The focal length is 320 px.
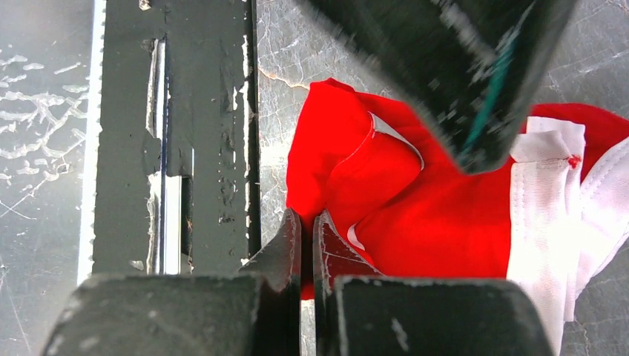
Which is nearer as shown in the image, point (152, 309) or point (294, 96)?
point (152, 309)

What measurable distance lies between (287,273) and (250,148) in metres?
0.135

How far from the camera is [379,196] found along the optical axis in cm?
14.9

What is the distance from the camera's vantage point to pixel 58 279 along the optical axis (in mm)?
218

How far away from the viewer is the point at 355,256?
8.9cm

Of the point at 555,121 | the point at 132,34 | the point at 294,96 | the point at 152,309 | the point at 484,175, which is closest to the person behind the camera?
the point at 152,309

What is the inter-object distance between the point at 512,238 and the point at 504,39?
0.094m

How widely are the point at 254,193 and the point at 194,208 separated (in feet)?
0.135

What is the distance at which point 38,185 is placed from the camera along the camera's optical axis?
234mm

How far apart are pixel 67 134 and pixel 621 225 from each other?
1.071 feet

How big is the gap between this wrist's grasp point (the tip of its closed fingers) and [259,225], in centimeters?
5.3

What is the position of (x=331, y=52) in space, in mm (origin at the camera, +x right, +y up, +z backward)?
(11, 78, -196)

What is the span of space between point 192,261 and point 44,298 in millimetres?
116

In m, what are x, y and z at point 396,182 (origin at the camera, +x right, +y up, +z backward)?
(0.038, -0.001, -0.144)

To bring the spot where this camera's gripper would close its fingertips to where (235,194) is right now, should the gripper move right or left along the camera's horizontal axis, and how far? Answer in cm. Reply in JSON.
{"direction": "left", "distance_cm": 4.6}

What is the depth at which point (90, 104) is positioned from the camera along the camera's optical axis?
233 mm

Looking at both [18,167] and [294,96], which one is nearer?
[294,96]

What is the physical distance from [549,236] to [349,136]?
3.47 inches

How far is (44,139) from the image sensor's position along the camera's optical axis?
0.784ft

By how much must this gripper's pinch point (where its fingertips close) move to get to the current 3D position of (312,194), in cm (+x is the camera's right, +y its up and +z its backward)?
(0.1, 1.0, 1.3)

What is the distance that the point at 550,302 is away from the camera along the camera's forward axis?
0.119m

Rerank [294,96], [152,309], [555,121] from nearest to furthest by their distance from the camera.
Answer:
[152,309] < [555,121] < [294,96]

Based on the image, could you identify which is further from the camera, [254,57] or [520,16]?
[254,57]

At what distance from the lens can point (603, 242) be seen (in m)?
0.127

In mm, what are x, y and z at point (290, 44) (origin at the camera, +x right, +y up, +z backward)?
(-14, 86, -204)

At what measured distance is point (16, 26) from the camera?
10.39 inches

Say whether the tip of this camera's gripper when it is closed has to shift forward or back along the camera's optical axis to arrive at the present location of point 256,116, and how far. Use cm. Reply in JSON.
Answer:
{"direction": "forward", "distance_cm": 5.3}
